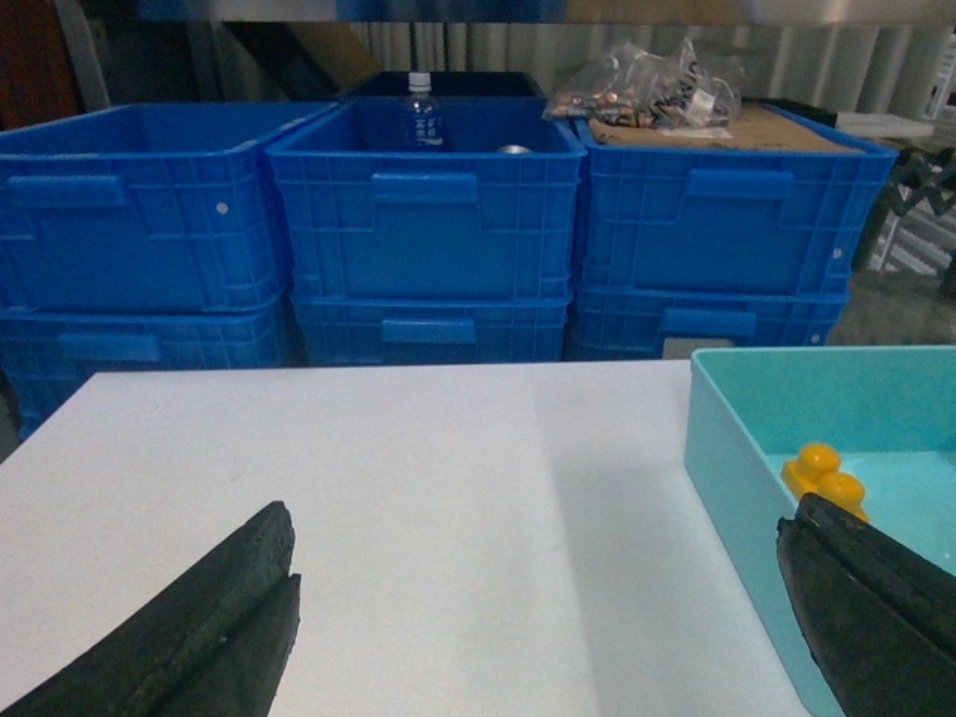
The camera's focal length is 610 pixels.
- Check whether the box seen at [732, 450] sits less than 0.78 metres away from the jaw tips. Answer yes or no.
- Yes
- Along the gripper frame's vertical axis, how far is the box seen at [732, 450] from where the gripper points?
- Down by 0.169 metres
